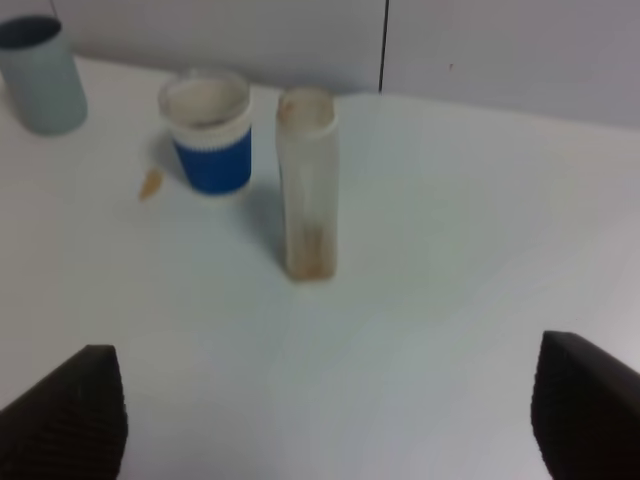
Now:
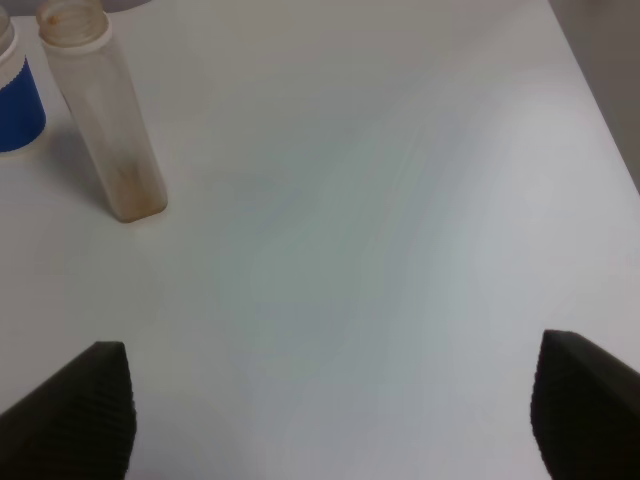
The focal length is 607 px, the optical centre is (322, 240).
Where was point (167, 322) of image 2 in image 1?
[311, 384]
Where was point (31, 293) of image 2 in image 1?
[205, 324]
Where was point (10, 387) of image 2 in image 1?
[169, 404]
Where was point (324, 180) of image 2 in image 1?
[486, 288]
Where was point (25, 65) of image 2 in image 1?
[249, 131]
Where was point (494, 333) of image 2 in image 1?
out of view
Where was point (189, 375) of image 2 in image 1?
[320, 441]
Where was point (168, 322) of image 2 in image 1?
[312, 385]
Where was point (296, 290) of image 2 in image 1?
[436, 389]
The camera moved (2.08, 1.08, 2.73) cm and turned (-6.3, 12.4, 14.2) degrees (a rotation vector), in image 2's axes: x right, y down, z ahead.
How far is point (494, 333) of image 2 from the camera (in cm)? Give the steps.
In image 1: out of view, so can't triangulate
Depth by eye: about 39.8 cm
